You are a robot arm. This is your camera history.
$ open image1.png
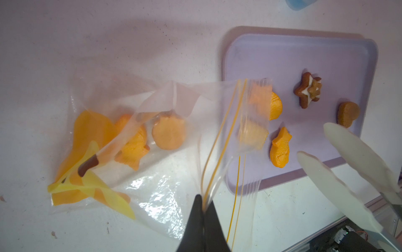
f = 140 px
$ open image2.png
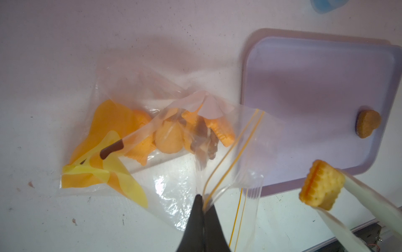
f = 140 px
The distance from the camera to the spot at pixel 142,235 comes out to 208mm.
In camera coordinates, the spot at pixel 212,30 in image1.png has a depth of 174mm.
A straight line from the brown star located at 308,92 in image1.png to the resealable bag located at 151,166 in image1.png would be 262mm long.
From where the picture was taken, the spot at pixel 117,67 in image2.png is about 151mm away.
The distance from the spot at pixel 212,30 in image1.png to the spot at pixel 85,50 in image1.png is 140mm.
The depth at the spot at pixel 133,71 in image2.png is 155mm.
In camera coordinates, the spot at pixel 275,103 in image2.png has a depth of 211mm.
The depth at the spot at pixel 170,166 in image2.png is 189mm.
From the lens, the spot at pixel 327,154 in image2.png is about 267mm away.
